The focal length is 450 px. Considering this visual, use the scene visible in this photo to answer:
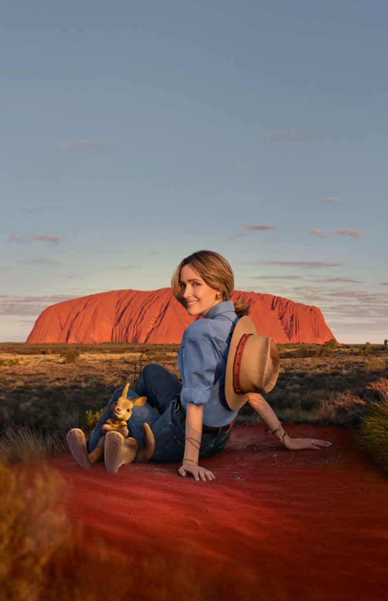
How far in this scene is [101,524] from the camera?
2.53 meters

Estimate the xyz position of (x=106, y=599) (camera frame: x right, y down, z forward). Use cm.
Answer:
(-37, 128, 192)

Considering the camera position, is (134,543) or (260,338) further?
(260,338)

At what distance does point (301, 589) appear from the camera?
89.4 inches

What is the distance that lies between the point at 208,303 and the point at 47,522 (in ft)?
7.06

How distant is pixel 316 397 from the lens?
11398 millimetres

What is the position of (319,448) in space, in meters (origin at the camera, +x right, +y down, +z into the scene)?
(1.37, 1.62, 4.93)

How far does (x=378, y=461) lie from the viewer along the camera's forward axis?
4387 millimetres

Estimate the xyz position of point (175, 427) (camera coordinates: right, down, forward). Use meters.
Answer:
(-0.16, 1.10, 3.90)

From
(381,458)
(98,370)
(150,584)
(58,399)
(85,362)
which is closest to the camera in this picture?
(150,584)

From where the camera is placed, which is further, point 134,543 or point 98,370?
point 98,370

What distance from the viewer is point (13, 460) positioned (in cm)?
580

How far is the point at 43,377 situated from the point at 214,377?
20997mm

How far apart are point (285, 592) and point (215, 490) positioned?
1.32 m

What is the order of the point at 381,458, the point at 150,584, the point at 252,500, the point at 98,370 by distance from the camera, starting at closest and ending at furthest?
the point at 150,584
the point at 252,500
the point at 381,458
the point at 98,370

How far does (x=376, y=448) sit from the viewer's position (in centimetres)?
452

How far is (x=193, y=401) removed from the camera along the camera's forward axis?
3477 millimetres

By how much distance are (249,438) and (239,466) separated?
1.61 m

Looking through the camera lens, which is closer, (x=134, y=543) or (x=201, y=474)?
(x=134, y=543)

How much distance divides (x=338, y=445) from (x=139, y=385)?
2401mm

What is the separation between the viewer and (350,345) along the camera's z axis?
6844 centimetres

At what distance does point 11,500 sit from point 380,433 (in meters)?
3.64

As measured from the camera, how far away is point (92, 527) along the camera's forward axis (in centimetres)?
246
